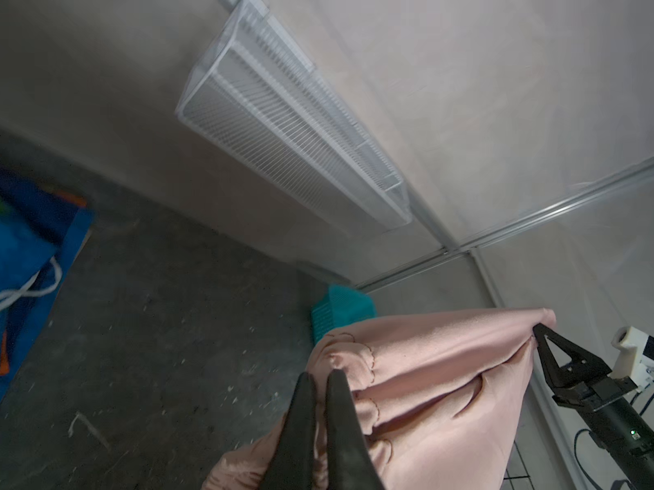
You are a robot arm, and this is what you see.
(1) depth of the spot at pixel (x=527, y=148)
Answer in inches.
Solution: Close to 24 in.
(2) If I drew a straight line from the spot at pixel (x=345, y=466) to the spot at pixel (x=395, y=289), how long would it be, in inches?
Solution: Roughly 39 in in a straight line.
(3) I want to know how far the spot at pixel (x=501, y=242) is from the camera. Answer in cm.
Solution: It's 84 cm away.
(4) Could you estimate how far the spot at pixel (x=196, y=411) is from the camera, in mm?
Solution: 501 mm.
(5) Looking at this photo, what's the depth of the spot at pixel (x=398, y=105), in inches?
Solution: The spot at pixel (x=398, y=105) sits about 20 in away.
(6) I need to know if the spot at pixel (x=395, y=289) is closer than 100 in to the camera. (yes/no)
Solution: yes
